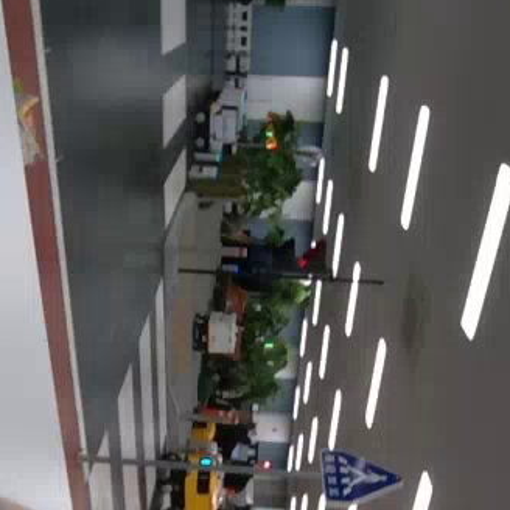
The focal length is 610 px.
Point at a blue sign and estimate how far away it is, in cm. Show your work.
Position in the image: (352, 479)
Edges: (322, 478), (400, 478)
Apparent size = 400 - 322 = 78 px
Real size ≈ 48.5 cm
Distance = focal length · real size / apparent size = 610 · 48.5 / 78 = 379.3 cm
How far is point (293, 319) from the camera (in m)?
13.161
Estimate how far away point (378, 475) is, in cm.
373.8
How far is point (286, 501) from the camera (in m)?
11.471
